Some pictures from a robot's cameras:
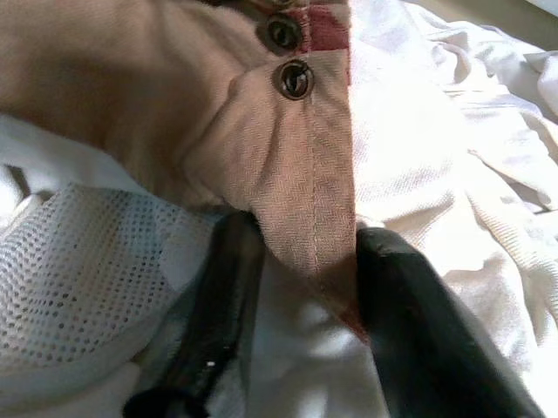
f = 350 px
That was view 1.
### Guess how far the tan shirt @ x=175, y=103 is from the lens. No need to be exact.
9cm.

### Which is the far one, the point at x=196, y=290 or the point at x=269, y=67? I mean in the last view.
The point at x=269, y=67.

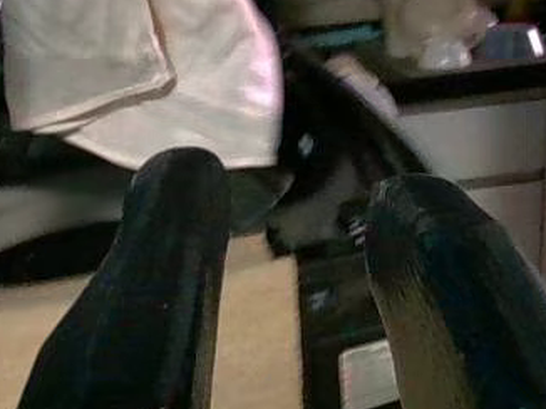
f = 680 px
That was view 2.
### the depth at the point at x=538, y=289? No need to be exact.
7cm.

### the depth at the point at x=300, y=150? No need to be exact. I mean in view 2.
59cm.

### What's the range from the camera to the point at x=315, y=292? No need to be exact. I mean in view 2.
41cm.

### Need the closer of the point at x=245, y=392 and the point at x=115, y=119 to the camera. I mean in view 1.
The point at x=245, y=392.

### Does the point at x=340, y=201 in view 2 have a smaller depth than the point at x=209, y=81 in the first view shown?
No.

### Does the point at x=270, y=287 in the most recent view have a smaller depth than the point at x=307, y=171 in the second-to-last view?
No.

